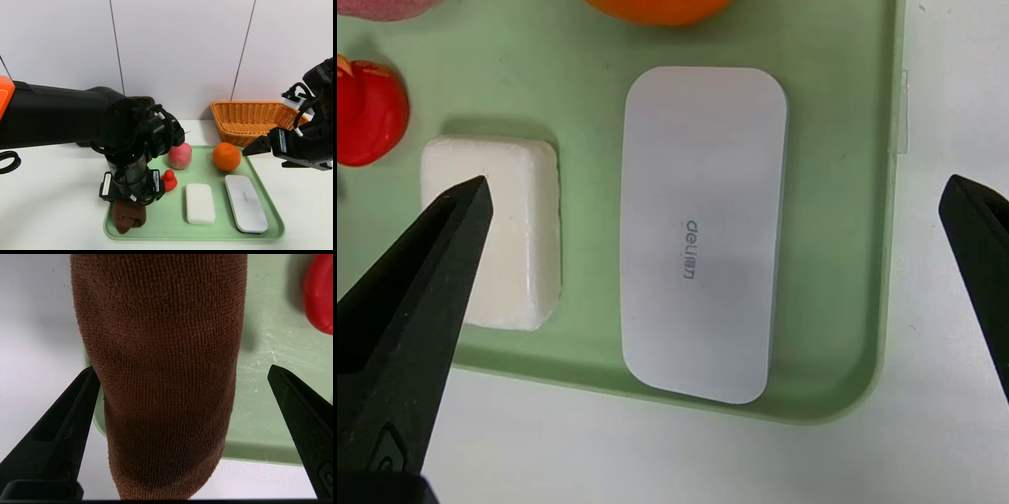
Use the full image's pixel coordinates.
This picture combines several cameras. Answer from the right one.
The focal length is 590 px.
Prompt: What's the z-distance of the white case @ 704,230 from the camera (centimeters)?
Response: I'd say 22.0 centimeters.

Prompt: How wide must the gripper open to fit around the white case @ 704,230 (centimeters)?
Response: Somewhere near 6.1 centimeters.

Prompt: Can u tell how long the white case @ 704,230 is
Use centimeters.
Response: I'd put the white case @ 704,230 at 12.9 centimeters.

